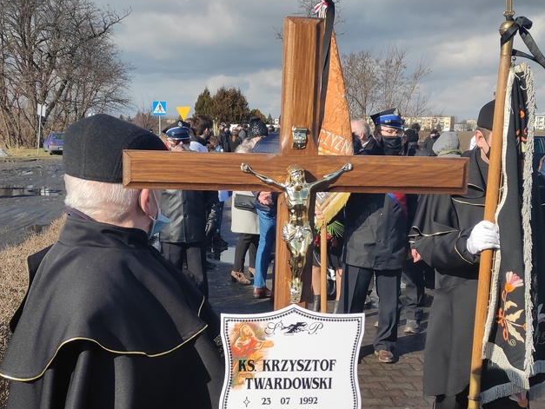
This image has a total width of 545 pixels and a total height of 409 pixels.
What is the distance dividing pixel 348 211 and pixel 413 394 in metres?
1.91

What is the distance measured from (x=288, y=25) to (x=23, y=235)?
12006mm

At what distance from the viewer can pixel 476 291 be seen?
362cm

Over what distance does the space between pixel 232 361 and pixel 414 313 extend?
6585 mm

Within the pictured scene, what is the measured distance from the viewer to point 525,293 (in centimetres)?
330

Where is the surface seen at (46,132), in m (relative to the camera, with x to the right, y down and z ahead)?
(-17.08, -5.40, 50.24)

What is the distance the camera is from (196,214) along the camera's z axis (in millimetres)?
6863

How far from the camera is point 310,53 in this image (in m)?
1.76

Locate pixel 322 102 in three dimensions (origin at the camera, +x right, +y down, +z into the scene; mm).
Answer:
(132, -273, 1834)

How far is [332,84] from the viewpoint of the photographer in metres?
3.63

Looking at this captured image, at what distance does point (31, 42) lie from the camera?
1851 inches

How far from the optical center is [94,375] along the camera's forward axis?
1420mm

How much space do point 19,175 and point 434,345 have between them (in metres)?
28.1

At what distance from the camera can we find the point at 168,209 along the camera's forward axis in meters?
6.76

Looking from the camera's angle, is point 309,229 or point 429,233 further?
point 429,233

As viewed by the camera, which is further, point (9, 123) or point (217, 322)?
point (9, 123)

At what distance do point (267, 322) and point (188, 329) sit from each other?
0.67ft

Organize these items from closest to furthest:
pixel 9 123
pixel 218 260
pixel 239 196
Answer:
pixel 239 196 < pixel 218 260 < pixel 9 123

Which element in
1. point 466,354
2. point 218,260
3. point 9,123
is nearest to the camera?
point 466,354

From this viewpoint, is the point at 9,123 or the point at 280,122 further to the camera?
the point at 9,123

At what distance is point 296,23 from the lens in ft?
5.81

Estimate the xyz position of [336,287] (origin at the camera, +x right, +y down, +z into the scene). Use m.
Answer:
(0.79, 1.03, 8.17)

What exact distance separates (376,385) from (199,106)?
5452 centimetres
